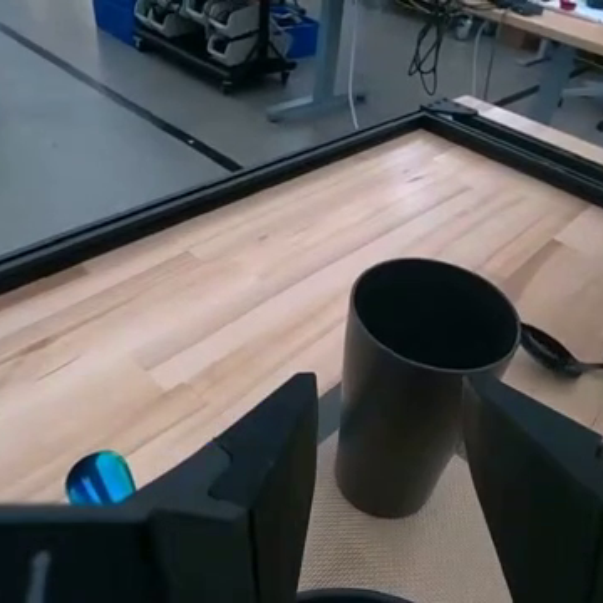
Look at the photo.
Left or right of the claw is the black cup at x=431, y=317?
Right
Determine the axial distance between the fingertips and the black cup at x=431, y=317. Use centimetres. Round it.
17 centimetres
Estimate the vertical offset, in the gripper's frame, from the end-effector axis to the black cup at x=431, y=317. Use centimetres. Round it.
Down by 5 centimetres
